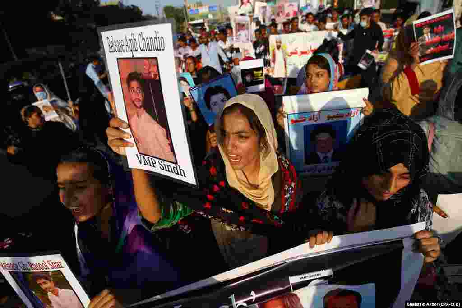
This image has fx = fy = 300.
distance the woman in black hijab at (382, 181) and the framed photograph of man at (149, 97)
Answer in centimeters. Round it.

They're about 64 centimeters apart.

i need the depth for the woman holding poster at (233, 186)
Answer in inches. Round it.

Around 41 inches.

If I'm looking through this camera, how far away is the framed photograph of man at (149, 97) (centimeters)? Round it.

I'd estimate 67 centimeters.

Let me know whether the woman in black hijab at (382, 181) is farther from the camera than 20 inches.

Yes.

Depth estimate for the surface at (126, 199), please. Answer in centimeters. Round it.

85 centimeters, roughly.

